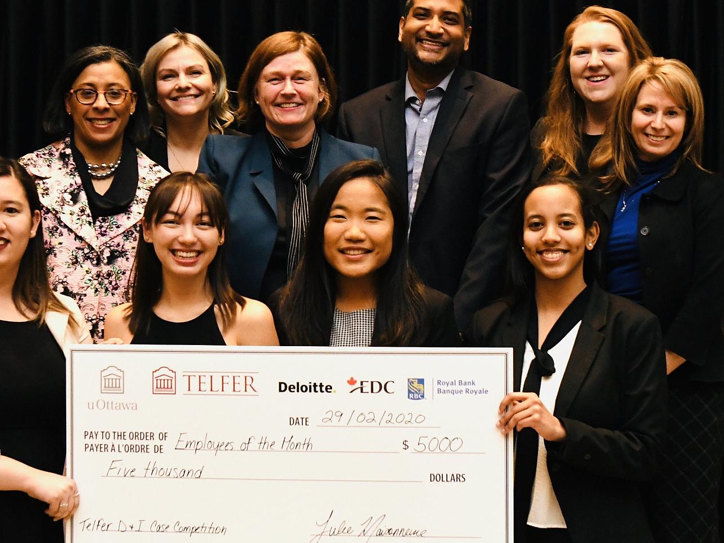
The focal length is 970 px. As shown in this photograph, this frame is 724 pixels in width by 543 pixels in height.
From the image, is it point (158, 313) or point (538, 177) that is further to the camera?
point (538, 177)

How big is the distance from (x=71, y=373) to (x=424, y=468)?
836mm

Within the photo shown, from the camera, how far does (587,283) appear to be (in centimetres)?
261

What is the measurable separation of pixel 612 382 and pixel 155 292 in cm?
118

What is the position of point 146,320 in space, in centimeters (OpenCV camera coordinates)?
(-56, 13, 250)

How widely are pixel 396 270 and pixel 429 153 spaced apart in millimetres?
805

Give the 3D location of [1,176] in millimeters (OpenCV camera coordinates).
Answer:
(-893, -235, 2378)

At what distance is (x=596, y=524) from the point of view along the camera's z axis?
7.58ft

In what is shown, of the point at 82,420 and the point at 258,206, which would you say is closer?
the point at 82,420

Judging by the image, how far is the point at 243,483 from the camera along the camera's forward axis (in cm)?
222

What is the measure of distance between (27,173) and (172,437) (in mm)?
804

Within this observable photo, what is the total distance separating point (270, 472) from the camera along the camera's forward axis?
222cm

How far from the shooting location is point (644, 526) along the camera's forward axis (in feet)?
7.82

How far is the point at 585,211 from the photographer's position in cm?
257

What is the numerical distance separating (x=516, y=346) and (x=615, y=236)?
0.70 m

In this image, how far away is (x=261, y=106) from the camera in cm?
311

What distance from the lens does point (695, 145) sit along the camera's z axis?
3010 mm

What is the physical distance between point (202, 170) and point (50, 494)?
1243mm

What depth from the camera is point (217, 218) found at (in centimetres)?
253

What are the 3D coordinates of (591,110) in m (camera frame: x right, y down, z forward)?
(0.77, -0.55, 3.32)

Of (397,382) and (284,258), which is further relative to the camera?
(284,258)
